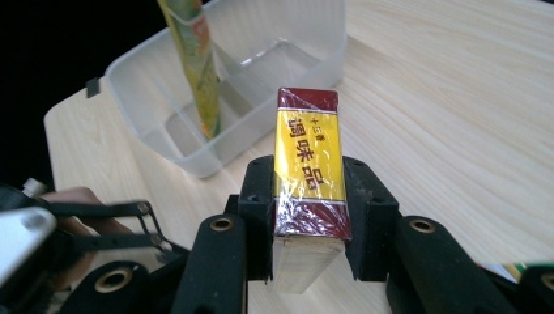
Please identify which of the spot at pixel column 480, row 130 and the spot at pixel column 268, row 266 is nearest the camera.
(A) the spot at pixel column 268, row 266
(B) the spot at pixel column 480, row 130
A
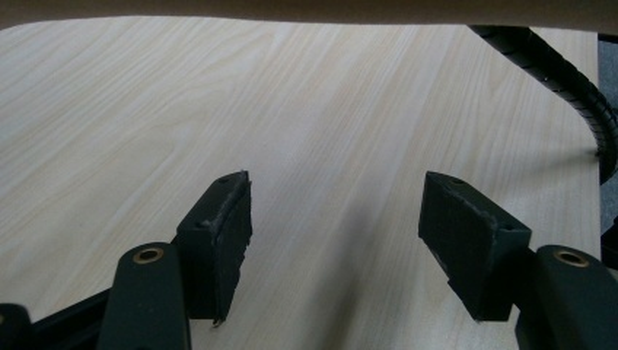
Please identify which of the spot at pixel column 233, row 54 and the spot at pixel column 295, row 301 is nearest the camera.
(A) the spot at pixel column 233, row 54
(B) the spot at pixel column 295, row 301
B
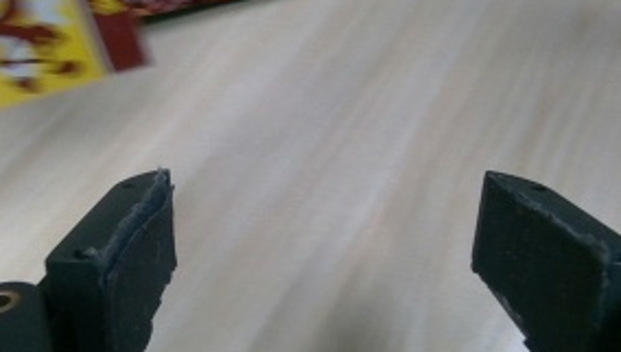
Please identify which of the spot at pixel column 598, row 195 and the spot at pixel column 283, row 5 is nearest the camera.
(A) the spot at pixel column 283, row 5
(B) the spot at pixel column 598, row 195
B
